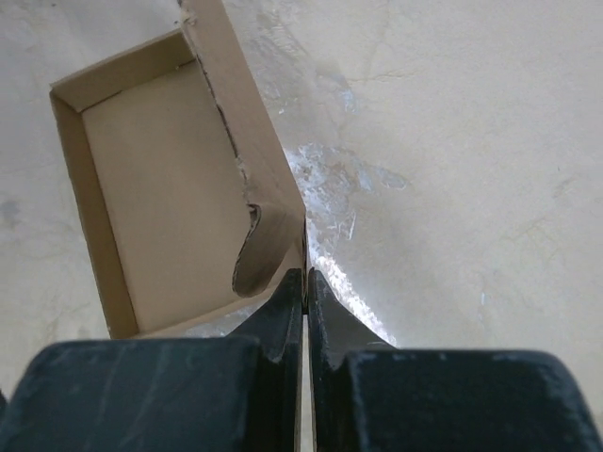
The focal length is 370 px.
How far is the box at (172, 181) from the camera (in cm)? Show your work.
Actual size ~ 20.6 cm
Opposite edges: (122, 54), (224, 312)
Apparent size = sqrt((224 - 122)**2 + (312 - 54)**2) = 277 px
Depth = focal length * actual size / apparent size = 370 * 20.6 / 277 = 27.5 cm
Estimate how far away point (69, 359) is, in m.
0.033
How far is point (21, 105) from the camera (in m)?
0.305
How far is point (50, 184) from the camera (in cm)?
29.4
